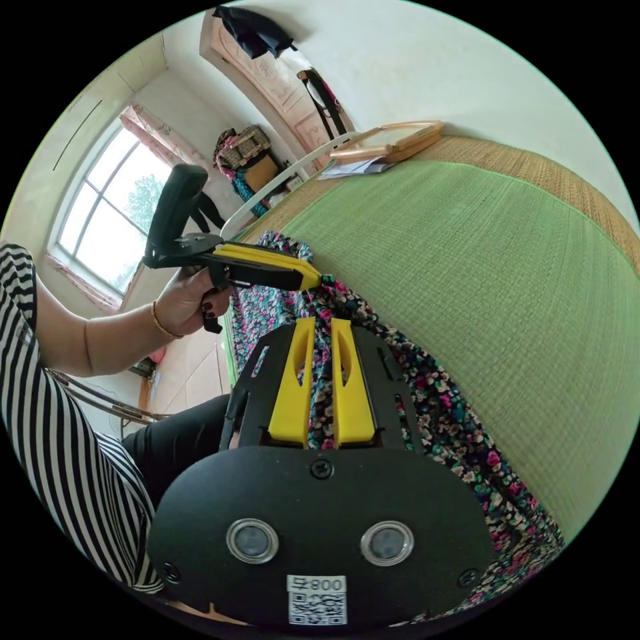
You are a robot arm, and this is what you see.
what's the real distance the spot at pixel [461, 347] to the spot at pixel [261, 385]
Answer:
21 cm.
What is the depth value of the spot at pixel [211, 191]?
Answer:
201 cm.
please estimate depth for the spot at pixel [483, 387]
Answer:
15 cm.
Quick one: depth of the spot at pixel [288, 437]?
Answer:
6 cm.
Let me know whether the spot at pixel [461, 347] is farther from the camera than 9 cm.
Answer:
Yes.
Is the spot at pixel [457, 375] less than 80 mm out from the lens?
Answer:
No.
